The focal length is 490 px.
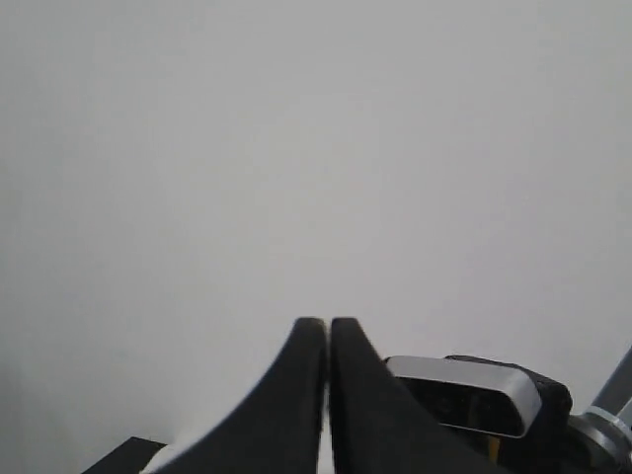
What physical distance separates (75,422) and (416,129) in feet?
2.386

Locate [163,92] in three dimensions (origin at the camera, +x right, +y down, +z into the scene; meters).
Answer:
(-0.222, -0.178, 0.707)

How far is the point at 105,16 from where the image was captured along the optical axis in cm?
69.2

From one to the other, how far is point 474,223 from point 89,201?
0.577 m

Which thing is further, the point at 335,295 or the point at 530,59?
the point at 335,295

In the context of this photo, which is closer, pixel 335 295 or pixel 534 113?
pixel 534 113

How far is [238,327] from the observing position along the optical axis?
755 mm

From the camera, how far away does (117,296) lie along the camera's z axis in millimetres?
783

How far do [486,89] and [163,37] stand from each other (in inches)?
17.38

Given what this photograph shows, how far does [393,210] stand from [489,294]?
0.174 meters

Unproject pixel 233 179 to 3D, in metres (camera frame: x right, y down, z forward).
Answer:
(-0.123, -0.054, 0.719)

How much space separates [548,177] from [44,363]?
2.712 ft

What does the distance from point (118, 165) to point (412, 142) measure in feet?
1.442

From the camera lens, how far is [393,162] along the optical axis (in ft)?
2.179

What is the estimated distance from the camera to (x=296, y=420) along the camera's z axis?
73 millimetres

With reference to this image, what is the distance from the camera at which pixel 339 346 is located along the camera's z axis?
10.1 cm

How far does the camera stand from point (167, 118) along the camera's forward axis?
71.7cm

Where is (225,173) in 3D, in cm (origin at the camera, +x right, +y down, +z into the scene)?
(-13.5, -6.3, 71.9)

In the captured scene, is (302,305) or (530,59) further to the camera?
(302,305)

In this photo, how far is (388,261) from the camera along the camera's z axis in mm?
693

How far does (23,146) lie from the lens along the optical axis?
0.765 meters
